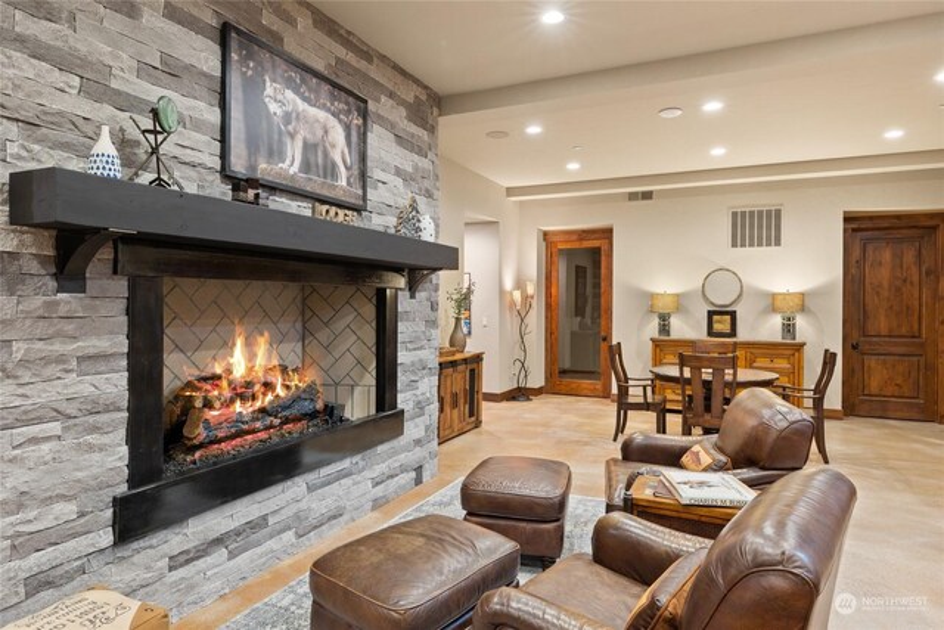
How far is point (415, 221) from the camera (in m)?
3.867
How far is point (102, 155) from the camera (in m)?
1.962
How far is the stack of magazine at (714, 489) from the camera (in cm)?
239.1
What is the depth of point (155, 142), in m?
2.176
